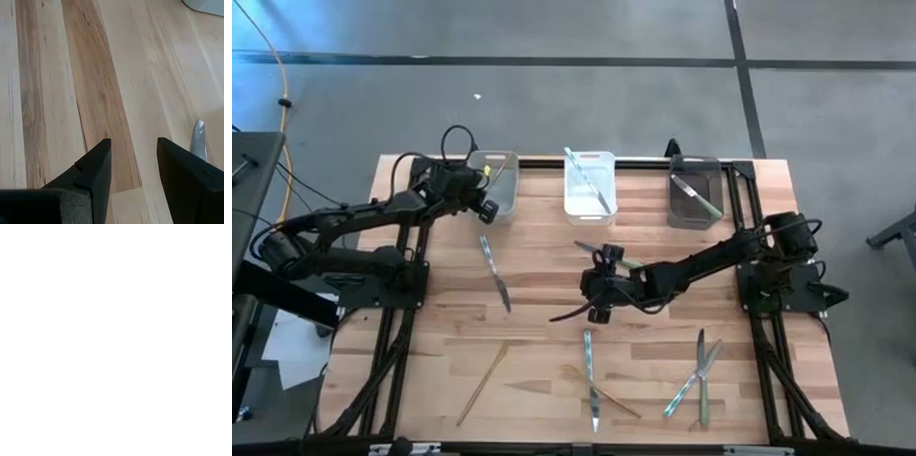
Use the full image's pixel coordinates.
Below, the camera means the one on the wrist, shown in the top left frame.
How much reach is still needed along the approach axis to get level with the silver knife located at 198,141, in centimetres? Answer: 9.2cm
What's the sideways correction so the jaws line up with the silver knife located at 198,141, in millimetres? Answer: right: 75mm
